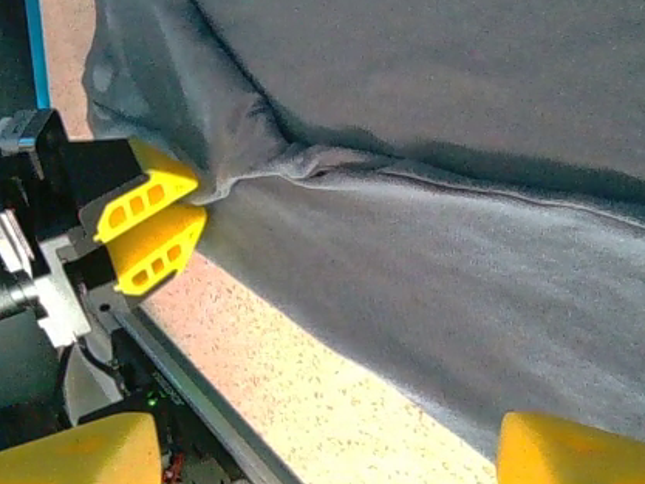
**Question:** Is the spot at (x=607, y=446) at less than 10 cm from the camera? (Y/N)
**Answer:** Y

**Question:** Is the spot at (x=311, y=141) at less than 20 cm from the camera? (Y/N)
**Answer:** N

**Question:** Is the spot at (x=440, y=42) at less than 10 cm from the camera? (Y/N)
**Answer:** N

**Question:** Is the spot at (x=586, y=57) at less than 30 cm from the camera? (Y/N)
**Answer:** Y

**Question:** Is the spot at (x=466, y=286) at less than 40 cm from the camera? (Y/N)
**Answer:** Y

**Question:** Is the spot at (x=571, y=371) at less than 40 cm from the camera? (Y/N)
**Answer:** Y

